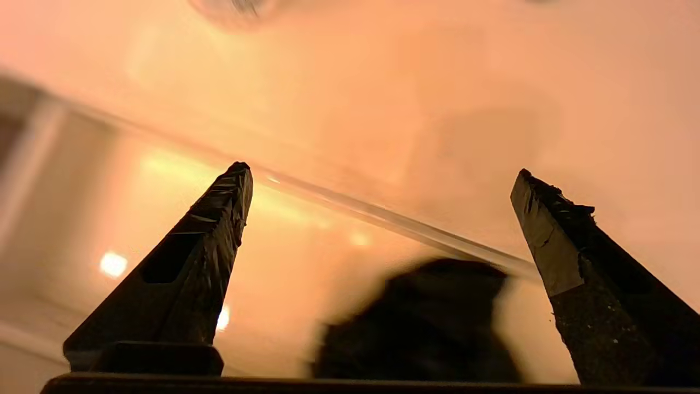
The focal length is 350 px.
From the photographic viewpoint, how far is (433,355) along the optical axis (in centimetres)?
33.0

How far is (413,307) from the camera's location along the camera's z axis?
1.093 ft

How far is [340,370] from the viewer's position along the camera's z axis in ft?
1.06

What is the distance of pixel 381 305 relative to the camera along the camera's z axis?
33.3 centimetres

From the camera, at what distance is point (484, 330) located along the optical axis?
0.33m

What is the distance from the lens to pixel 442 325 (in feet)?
1.09

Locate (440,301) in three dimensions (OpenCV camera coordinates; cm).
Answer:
(8.3, 9.7, 33.4)

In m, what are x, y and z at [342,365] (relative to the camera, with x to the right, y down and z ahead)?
(-0.010, 0.154, 0.325)

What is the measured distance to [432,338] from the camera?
332 millimetres

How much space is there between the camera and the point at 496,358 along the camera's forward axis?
0.33m

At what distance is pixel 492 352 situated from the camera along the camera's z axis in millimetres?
334
